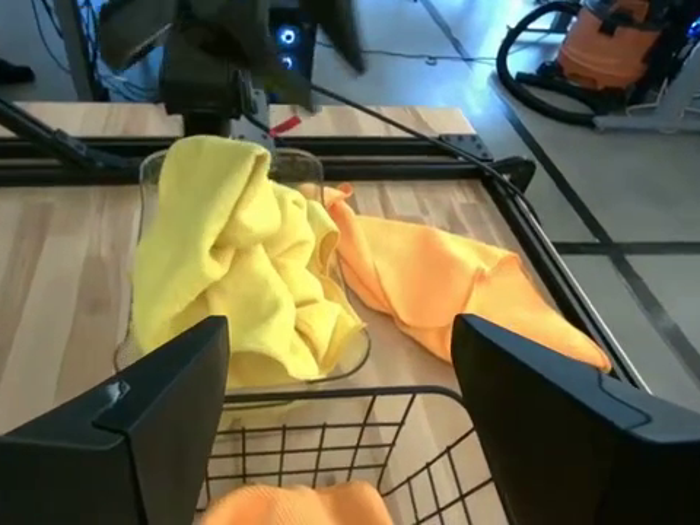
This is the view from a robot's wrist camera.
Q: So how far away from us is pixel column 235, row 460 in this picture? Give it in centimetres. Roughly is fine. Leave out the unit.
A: 36
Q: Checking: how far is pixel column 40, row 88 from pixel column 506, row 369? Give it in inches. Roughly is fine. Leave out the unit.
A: 99
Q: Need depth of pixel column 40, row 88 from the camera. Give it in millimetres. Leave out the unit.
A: 2003
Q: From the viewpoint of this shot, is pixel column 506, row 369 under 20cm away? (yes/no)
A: yes
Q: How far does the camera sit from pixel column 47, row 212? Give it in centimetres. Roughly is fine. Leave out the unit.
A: 49
